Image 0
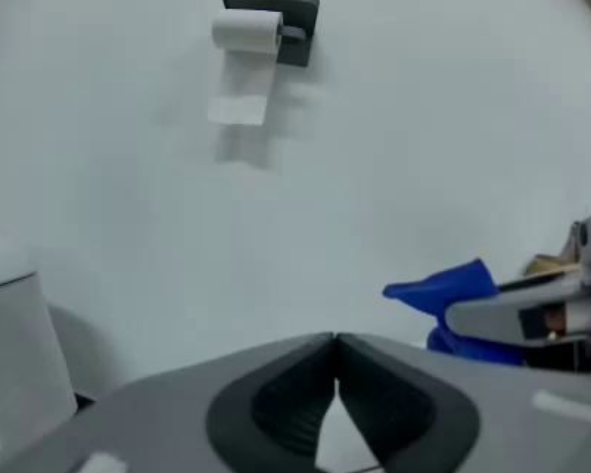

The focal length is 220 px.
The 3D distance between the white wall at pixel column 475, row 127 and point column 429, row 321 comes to 51 centimeters.
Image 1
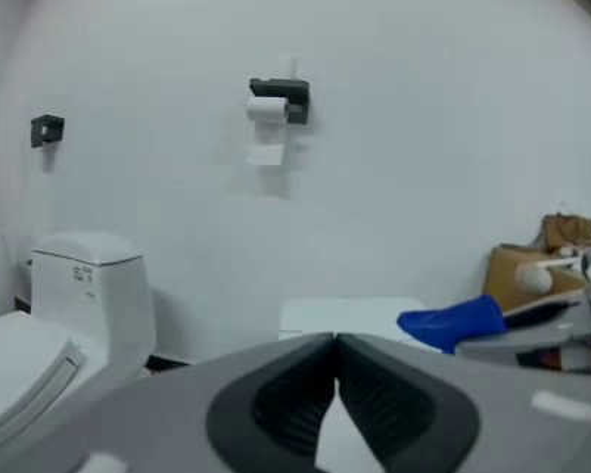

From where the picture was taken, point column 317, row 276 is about 74 centimeters away.
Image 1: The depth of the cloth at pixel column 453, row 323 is 15 centimeters.
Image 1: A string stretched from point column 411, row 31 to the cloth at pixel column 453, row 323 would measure 96 centimeters.
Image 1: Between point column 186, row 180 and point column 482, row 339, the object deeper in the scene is point column 186, row 180.
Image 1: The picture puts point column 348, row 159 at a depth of 67 centimeters.
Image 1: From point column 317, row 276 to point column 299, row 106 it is 53 centimeters.
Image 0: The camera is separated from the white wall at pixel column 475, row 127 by 40 centimeters.
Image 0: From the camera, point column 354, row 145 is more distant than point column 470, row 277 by 27 centimeters.
